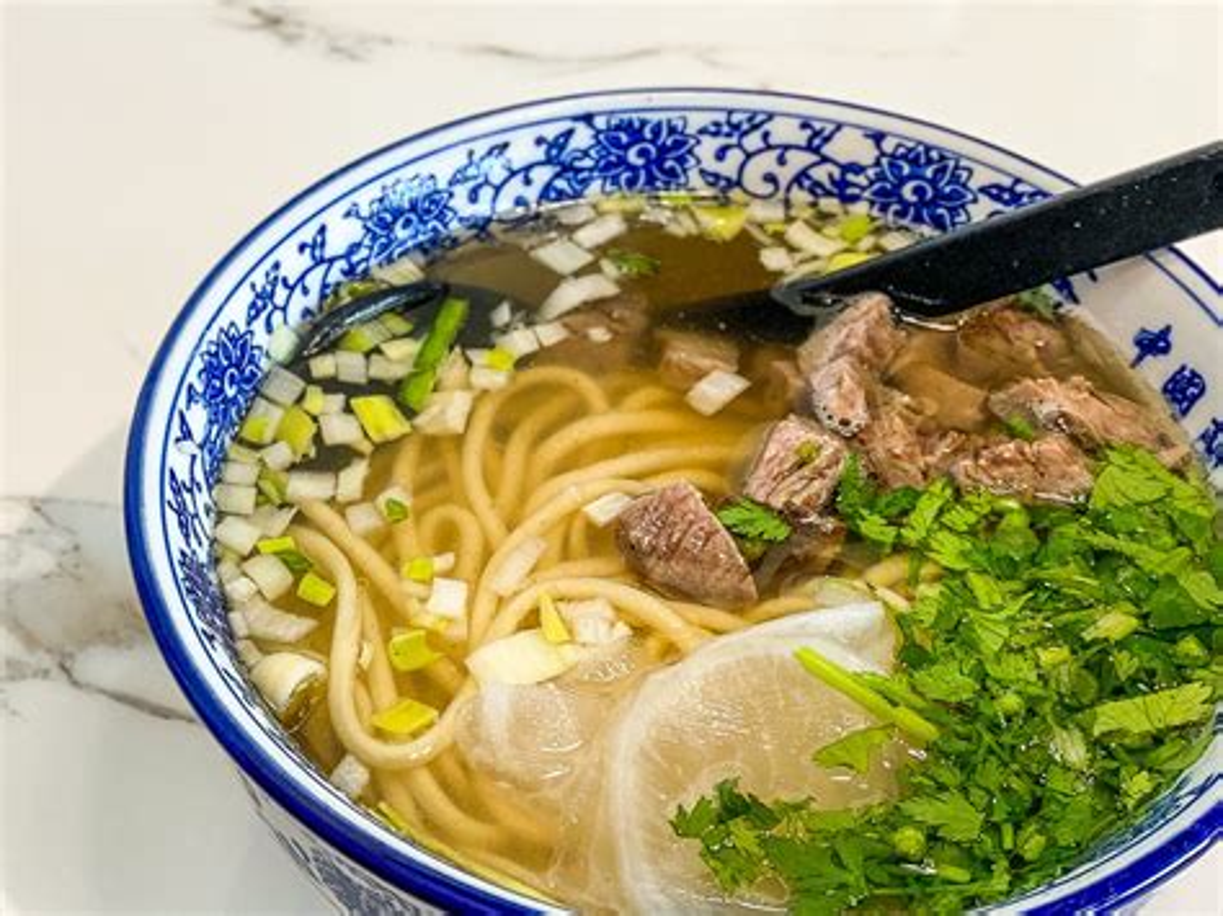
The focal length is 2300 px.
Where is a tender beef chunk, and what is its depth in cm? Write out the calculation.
Pixel: (1087, 416)
Opposite edges: (994, 393), (1188, 450)
Apparent size = √((1188 − 994)² + (450 − 393)²) = 202 px
Real size ≈ 3.9 cm
Distance = focal length × real size / apparent size = 2300 × 3.9 / 202 = 44.4 cm
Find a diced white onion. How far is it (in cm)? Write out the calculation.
Pixel: (519, 659)
Opposite edges: (468, 664), (571, 656)
Apparent size = √((571 − 468)² + (664 − 656)²) = 103 px
Real size ≈ 1.8 cm
Distance = focal length × real size / apparent size = 2300 × 1.8 / 103 = 40.2 cm
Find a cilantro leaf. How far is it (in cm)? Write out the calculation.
Pixel: (1152, 710)
Opposite edges: (1092, 723), (1208, 700)
Apparent size = √((1208 − 1092)² + (723 − 700)²) = 118 px
Real size ≈ 1.9 cm
Distance = focal length × real size / apparent size = 2300 × 1.9 / 118 = 37.0 cm
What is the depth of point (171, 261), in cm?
54.6
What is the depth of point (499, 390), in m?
0.465
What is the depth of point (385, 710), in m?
0.403
